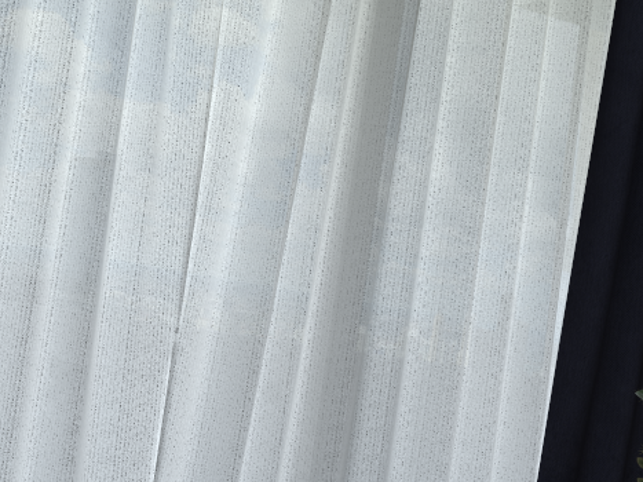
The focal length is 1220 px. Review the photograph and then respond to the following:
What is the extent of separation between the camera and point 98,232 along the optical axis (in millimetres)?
2312

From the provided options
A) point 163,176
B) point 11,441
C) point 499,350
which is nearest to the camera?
point 11,441

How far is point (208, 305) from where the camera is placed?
8.18 feet

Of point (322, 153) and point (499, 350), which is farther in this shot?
point (499, 350)

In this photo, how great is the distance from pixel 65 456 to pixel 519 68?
1.38 meters

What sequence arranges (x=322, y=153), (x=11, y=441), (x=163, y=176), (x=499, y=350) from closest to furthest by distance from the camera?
1. (x=11, y=441)
2. (x=163, y=176)
3. (x=322, y=153)
4. (x=499, y=350)

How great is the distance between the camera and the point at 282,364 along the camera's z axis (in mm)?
2558

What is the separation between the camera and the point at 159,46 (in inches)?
94.5

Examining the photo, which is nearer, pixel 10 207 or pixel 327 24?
pixel 10 207

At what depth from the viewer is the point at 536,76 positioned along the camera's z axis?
2.85 m

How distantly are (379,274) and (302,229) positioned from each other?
22 cm

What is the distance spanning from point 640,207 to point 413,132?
0.62 meters

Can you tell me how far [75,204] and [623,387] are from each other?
1368mm

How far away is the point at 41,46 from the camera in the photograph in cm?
234

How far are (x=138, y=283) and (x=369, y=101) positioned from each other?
26.3 inches

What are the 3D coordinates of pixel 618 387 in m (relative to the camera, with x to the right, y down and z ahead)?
(0.69, 0.34, 2.91)

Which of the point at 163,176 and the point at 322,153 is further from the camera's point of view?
the point at 322,153

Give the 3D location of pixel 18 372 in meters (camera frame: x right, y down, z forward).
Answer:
(-0.58, 0.25, 2.27)

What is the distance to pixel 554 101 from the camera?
9.51 feet

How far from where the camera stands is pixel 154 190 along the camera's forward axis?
242cm

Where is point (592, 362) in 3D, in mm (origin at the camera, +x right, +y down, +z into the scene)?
(618, 279, 2855)

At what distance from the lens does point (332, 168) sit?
261 centimetres

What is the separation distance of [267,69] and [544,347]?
0.90 meters
